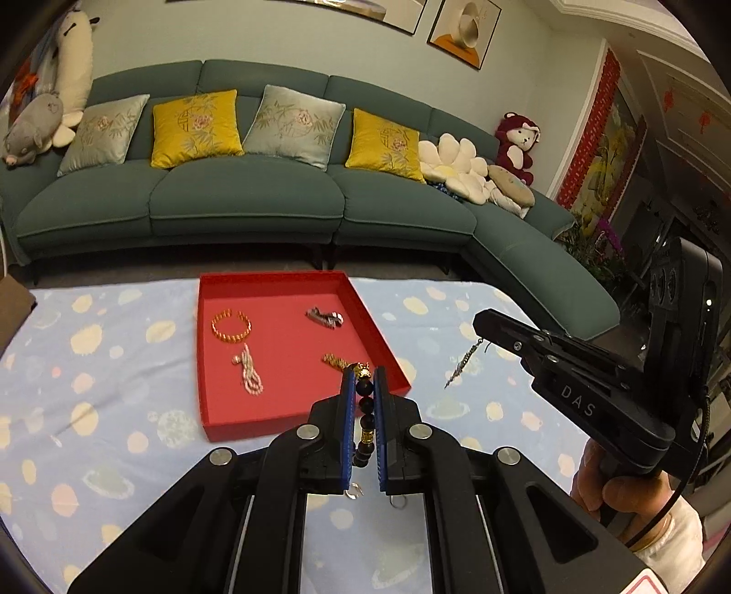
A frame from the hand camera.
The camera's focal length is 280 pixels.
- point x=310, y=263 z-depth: 124.8 cm
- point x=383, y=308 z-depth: 51.0 cm
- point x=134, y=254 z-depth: 93.6 cm
